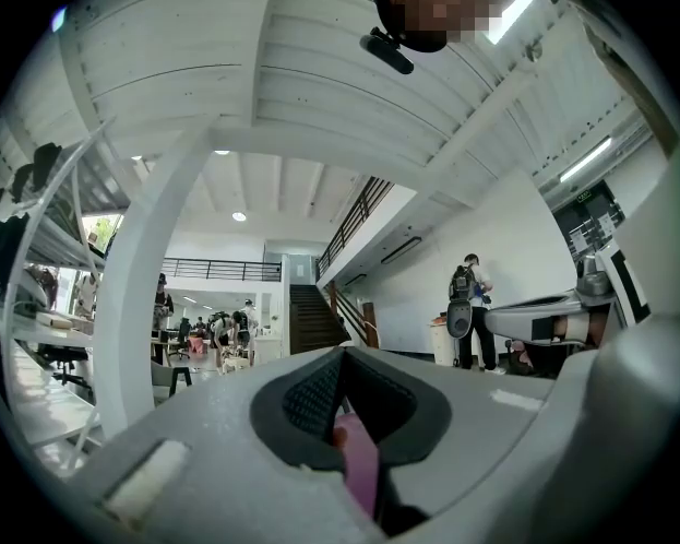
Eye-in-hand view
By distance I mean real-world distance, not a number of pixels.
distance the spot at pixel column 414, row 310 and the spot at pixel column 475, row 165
2.82 metres
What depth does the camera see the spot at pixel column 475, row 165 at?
1.59 metres
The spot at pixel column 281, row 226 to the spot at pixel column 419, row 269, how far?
4.85 metres
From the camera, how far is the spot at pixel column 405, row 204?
2.06 metres
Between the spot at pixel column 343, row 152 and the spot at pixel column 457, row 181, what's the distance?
1.78 metres
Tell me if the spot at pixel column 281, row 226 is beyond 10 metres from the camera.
no
